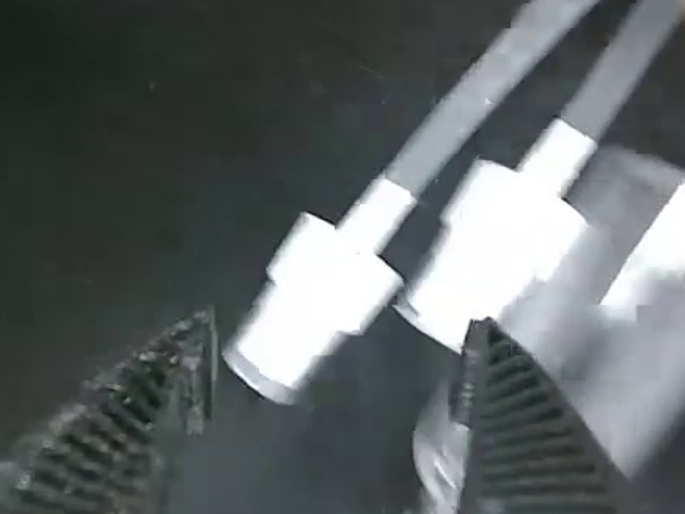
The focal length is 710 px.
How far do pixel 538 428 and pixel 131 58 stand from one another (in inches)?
4.67

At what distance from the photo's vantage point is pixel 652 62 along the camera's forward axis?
0.569 feet

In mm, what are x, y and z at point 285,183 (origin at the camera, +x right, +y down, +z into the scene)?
(-14, -18, 173)

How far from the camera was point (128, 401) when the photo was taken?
104 millimetres

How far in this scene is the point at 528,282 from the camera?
0.531 ft

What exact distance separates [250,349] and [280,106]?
0.205 ft

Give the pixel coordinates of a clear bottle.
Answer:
[662, 351]

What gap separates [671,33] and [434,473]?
12.1 centimetres

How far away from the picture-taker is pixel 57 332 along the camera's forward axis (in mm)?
178

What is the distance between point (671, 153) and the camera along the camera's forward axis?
0.18 m

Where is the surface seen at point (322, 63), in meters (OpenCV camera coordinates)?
(-0.005, -0.045, 0.166)

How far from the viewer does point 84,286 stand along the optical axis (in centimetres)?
17.5

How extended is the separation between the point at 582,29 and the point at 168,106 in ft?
0.32

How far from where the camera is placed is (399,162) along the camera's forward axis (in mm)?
175

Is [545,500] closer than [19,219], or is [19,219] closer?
[545,500]

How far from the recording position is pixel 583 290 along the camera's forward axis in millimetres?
160

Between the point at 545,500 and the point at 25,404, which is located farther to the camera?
the point at 25,404
